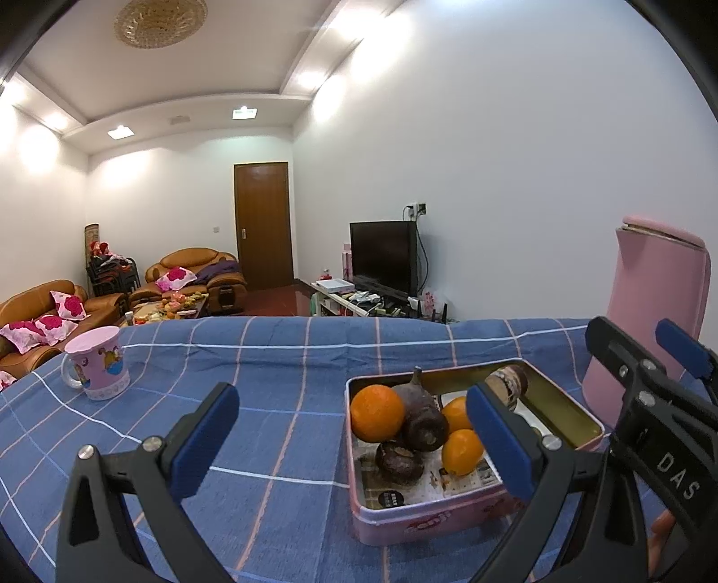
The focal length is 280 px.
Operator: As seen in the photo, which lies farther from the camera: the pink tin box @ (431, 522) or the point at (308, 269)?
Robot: point at (308, 269)
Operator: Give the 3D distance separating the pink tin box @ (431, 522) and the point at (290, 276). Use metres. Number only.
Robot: 4.57
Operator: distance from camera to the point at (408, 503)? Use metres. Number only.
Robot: 0.16
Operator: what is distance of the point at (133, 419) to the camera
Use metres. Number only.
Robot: 0.23
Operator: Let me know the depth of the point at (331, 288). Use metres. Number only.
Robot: 2.15
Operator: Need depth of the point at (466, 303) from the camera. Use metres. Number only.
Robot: 1.39
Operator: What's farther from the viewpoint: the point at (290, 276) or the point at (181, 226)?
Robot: point at (290, 276)
